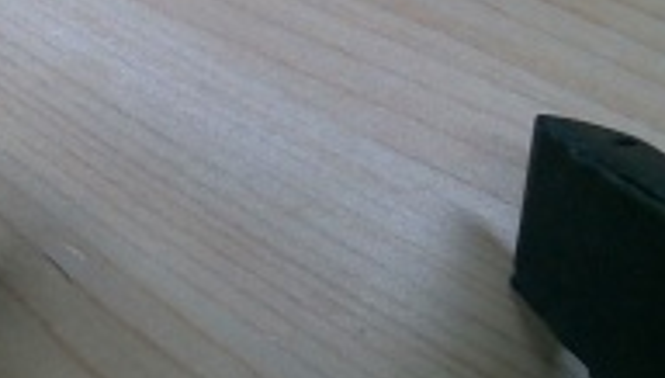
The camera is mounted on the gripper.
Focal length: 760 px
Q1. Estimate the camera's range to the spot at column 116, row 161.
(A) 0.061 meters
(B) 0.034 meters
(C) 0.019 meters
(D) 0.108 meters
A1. (D) 0.108 meters

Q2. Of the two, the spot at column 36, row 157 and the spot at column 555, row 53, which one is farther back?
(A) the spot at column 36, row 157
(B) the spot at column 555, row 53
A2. (B) the spot at column 555, row 53

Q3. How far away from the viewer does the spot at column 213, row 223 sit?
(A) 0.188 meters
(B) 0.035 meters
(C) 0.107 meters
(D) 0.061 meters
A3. (C) 0.107 meters

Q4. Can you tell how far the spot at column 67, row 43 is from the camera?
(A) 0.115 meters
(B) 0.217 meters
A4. (A) 0.115 meters

